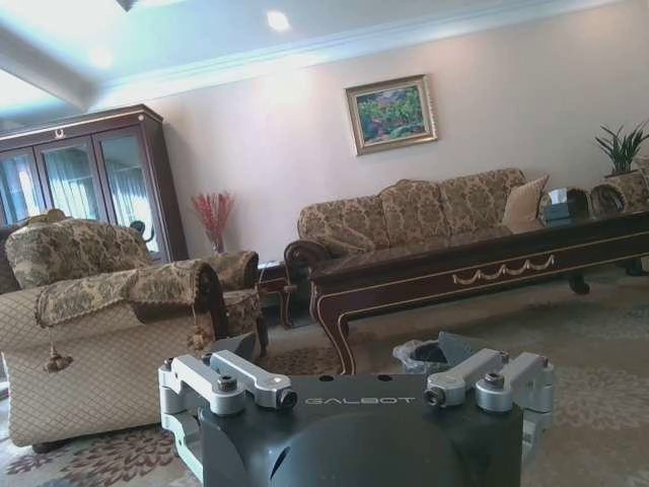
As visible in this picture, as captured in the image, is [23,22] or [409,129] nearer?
[23,22]

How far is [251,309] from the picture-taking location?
2.048 meters

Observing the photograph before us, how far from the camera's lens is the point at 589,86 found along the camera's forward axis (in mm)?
3764

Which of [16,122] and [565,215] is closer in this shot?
[565,215]

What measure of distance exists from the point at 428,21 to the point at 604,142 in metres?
2.029

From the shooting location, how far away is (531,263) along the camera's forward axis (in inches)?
68.21

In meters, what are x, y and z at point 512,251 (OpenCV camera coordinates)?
(0.808, 0.006, 1.725)

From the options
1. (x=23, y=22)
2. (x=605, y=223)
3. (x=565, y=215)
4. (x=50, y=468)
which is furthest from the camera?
(x=23, y=22)

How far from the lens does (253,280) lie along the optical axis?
2.433m

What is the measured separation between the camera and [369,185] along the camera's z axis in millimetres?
3834

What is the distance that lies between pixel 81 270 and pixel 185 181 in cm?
226.9

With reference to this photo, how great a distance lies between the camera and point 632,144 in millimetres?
3441

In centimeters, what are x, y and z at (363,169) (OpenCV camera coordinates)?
(35.8, -76.3, 383.0)

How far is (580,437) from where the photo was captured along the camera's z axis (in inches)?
41.80

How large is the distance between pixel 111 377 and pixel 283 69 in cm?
318.6

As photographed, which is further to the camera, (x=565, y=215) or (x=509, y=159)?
(x=509, y=159)

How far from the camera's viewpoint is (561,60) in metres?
3.764

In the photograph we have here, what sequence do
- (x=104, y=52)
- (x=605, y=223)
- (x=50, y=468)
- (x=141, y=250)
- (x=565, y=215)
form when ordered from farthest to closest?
1. (x=104, y=52)
2. (x=141, y=250)
3. (x=565, y=215)
4. (x=605, y=223)
5. (x=50, y=468)

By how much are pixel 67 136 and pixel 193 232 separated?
52.32 inches

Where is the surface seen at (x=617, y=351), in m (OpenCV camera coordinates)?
(1.129, 0.395, 1.537)

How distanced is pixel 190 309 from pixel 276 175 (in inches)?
100.28

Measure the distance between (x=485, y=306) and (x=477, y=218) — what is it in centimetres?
111.1

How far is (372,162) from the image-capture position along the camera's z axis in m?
3.827
